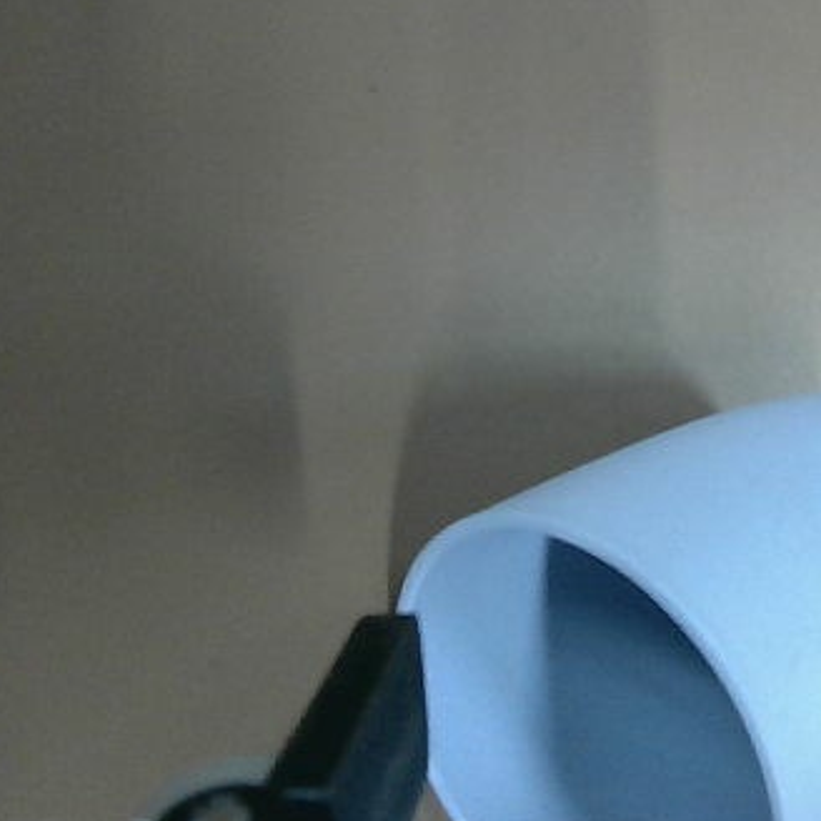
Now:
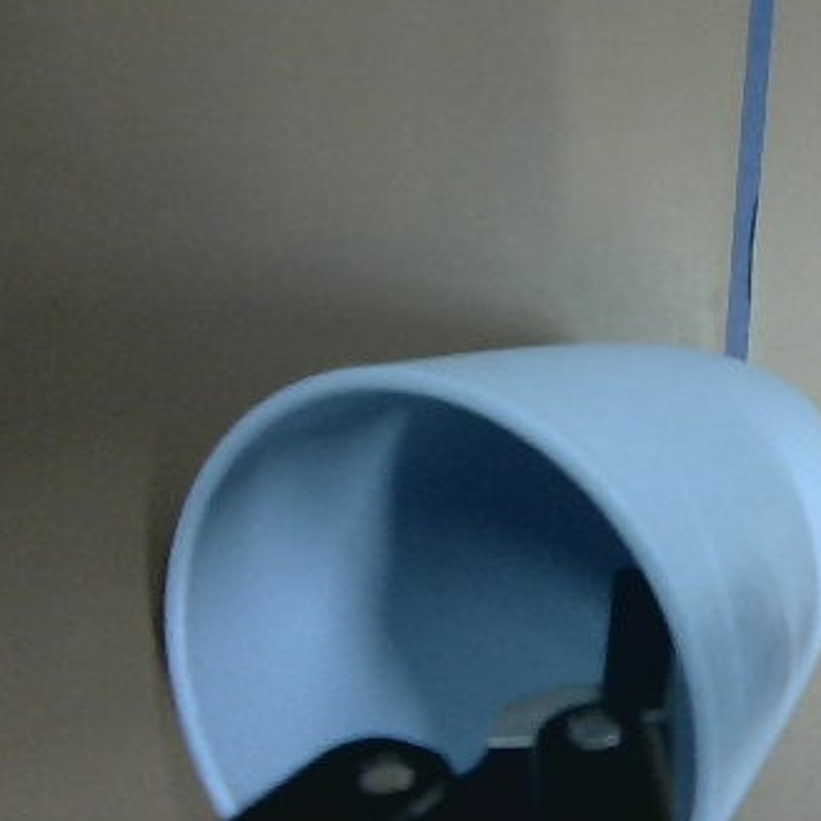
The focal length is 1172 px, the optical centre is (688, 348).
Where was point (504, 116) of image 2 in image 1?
[657, 228]
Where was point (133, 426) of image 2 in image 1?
[392, 504]
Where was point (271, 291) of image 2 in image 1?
[487, 390]
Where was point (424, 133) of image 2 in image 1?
[596, 250]
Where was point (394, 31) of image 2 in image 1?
[570, 171]
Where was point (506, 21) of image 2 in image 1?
[656, 150]
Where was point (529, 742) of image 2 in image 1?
on the gripper
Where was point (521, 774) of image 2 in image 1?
on the gripper
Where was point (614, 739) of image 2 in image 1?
on the gripper
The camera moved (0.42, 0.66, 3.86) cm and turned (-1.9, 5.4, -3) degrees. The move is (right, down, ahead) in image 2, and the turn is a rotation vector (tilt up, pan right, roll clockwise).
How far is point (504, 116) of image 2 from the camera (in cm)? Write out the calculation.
Match in image 1: (657, 228)
Lens distortion: small
With the camera's turn undone = (657, 228) rotated by (1.9, -5.4, 3) degrees = (553, 183)
Disparity in y = 183 - 116 = 67 px
Pixels from centre = 183 - 348 = -165 px
Depth = (focal length · move down - pixels from centre · move ahead) / disparity = (1172 · 0.66 - (-165) · 3.86) / 67 = (773.52 - (-636.9)) / 67 = 1410.42 / 67 = 21.1 cm
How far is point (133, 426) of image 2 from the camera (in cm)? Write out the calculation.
Match in image 1: (392, 504)
Lens distortion: small
With the camera's turn undone = (392, 504) rotated by (1.9, -5.4, 3) degrees = (266, 450)
Disparity in x = 266 - 133 = 133 px
Pixels from centre = 266 - 688 = -422 px
Depth = (focal length · move right - pixels from centre · move ahead) / disparity = (1172 · 0.42 - (-422) · 3.86) / 133 = (492.24 - (-1628.92)) / 133 = 2121.16 / 133 = 15.9 cm
